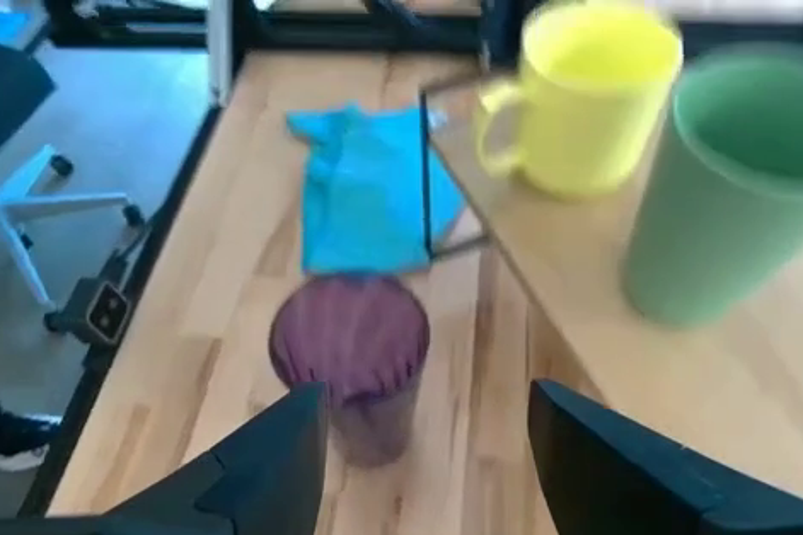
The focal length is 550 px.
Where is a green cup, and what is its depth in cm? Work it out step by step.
Position in the image: (786, 137)
Endpoints: (673, 92), (799, 249)
Size in pixels = √((799 - 673)² + (249 - 92)²) = 201 px
Actual size ≈ 8.6 cm
Distance = focal length · actual size / size in pixels = 550 · 8.6 / 201 = 23.5 cm
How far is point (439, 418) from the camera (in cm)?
45.2
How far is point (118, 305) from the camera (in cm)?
50.1
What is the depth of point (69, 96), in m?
2.19
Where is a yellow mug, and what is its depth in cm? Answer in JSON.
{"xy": [600, 58], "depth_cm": 34.8}
